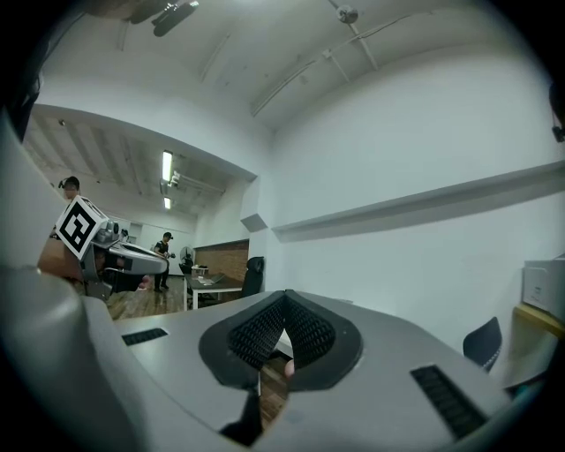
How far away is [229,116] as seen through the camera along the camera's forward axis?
137.1 centimetres

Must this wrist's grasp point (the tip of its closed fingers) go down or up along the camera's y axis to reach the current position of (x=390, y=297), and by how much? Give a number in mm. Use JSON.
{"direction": "down", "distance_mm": 419}

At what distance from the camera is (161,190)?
3031 millimetres

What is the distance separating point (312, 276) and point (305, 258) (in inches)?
7.47

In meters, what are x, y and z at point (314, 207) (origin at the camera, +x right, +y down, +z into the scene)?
(0.257, -0.152, 1.086)

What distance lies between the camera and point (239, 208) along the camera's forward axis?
2.26 m

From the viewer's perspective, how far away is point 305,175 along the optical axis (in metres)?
1.24

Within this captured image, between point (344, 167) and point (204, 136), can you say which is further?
point (204, 136)

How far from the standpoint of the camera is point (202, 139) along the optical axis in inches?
44.16

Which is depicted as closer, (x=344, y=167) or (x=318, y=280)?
(x=344, y=167)

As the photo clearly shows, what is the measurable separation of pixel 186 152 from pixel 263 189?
944 millimetres

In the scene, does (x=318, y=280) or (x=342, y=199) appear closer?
(x=342, y=199)

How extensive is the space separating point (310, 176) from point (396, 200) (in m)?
0.75

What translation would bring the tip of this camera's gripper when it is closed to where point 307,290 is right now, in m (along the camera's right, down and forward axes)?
(0.226, 0.540, 1.038)

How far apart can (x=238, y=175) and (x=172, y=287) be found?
4023 millimetres

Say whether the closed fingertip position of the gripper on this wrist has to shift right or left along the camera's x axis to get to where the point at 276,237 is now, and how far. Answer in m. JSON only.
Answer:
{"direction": "left", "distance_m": 0.071}

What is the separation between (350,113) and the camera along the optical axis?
3.160ft

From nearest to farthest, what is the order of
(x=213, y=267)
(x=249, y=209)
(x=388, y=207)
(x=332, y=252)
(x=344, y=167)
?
(x=388, y=207) < (x=344, y=167) < (x=332, y=252) < (x=249, y=209) < (x=213, y=267)

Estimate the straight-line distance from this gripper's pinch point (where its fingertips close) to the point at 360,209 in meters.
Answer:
0.94

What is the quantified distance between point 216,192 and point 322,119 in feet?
10.23

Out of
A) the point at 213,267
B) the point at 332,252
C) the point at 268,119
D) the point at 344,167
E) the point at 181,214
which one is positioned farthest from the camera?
the point at 181,214

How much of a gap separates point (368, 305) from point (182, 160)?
396.7cm

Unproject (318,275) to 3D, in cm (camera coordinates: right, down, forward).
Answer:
(30.0, 44.1, 110.5)

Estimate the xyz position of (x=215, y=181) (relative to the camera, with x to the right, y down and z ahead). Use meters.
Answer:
(-1.862, -1.206, 3.338)

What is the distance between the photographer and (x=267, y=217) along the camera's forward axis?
4.745 feet

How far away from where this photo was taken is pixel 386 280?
0.72m

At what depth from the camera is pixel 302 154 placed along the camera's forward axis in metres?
1.32
